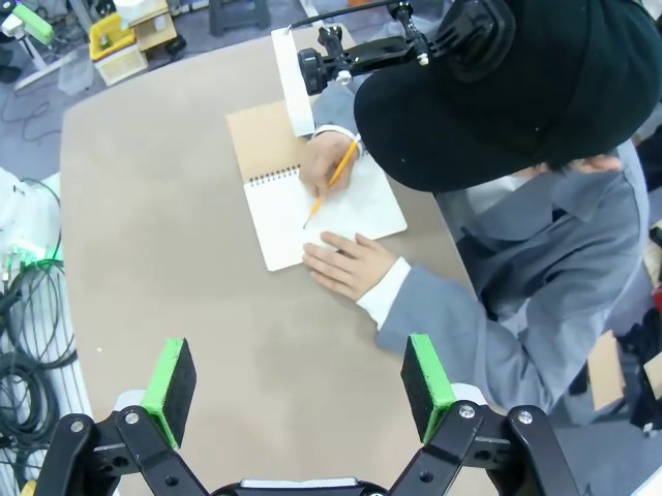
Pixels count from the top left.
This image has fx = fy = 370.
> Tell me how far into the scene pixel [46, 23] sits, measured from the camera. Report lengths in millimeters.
156 millimeters.
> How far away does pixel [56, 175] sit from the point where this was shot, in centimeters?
68.4 centimeters.
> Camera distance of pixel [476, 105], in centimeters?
23.6 centimeters.
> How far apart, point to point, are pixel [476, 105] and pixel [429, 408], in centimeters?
21.4 centimeters.
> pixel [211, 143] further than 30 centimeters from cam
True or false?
True.
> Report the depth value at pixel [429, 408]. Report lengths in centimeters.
10.1 centimeters.
